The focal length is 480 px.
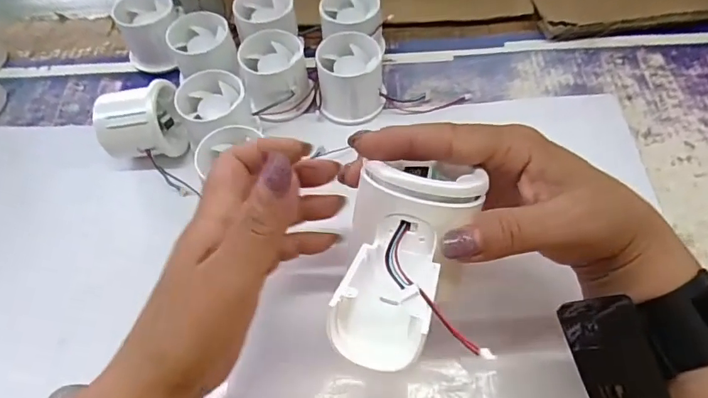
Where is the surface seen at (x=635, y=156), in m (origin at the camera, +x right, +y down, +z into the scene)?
(0.213, -0.032, 0.360)

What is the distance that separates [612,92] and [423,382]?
28.3cm

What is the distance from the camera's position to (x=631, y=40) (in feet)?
1.402

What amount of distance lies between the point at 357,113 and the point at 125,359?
247mm

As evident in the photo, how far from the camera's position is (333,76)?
372 millimetres

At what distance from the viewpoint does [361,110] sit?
385mm

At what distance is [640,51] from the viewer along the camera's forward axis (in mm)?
415

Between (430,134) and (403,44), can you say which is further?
(403,44)

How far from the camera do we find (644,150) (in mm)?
365

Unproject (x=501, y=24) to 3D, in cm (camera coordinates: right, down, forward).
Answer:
(13.7, -16.2, 44.4)

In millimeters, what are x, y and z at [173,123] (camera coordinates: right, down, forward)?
(-142, -59, 374)

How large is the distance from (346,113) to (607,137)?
0.203 meters

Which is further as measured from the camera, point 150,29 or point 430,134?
point 150,29

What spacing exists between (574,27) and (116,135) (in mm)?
386

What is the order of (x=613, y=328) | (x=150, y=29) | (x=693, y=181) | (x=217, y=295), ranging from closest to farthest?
1. (x=217, y=295)
2. (x=613, y=328)
3. (x=693, y=181)
4. (x=150, y=29)

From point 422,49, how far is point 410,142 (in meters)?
0.257

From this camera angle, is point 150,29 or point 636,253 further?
point 150,29

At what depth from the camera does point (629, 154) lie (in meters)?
0.360

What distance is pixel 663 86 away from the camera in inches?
15.50

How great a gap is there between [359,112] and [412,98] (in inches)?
2.07

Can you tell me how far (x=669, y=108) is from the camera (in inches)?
15.05

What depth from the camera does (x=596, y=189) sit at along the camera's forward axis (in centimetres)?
22.2

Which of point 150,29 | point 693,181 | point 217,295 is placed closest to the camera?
point 217,295
